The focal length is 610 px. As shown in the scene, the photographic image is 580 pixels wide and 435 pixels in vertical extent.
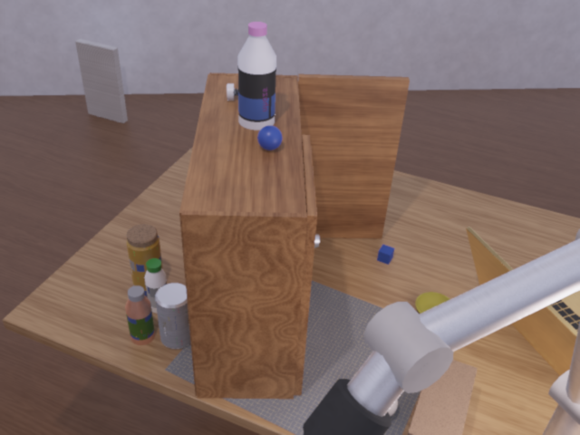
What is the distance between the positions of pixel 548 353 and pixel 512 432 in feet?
0.601

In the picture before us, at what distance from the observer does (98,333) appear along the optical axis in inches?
47.69

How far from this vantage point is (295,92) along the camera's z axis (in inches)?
45.44

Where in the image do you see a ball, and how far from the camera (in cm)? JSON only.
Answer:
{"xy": [269, 138], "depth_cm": 95.9}

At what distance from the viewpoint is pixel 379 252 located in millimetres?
1402

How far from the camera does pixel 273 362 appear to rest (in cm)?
104.2

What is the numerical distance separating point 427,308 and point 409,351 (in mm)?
750

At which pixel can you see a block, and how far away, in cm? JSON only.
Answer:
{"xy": [385, 254], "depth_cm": 139.6}

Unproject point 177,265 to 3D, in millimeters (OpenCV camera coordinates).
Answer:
(-256, 108, 1378)

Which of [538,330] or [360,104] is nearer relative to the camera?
[538,330]

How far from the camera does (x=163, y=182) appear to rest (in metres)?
1.632

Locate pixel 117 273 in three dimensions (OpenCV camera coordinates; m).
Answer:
(-0.384, 0.124, 1.349)

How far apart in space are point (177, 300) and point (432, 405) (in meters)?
0.488

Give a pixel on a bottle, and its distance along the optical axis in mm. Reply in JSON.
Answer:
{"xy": [256, 79], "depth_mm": 979}

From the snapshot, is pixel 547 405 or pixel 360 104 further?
pixel 360 104

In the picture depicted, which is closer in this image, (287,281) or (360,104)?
(287,281)

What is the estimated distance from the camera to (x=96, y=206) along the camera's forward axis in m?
2.671

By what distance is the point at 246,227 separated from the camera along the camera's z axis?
0.859 metres

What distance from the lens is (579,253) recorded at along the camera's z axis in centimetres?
62.7

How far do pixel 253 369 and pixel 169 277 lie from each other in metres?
0.378
